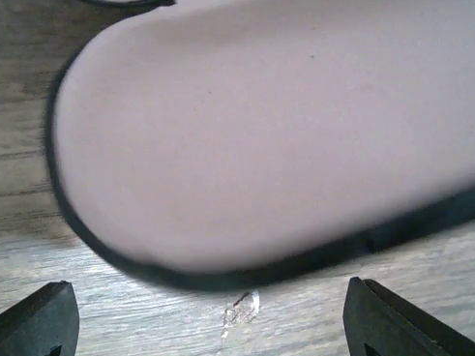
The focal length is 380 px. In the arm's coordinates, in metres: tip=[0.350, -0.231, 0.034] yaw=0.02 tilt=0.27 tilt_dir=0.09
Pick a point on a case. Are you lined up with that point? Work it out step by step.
Case: pixel (305, 115)
Where the gripper would land: (190, 248)
Gap right in the picture: about 0.036 m
Gap up in the picture: about 0.039 m
Picture right, in the arm's axes = (cos(yaw), sin(yaw)) = (cos(0.02), sin(0.02)) = (1.000, 0.020)
Picture up, in the arm's axes = (-sin(yaw), cos(yaw)) = (-0.020, 1.000)
Move = gap right * picture right + gap up * picture up = 0.036 * (1.000, 0.020) + 0.039 * (-0.020, 1.000) = (0.035, 0.040) m
Target = tip + move = (0.350, -0.231) + (0.035, 0.040) = (0.385, -0.191) m
Distance to move = sqrt(0.035^2 + 0.040^2) = 0.053 m
Lined up (within 0.02 m)? 0.053 >= 0.02, so no
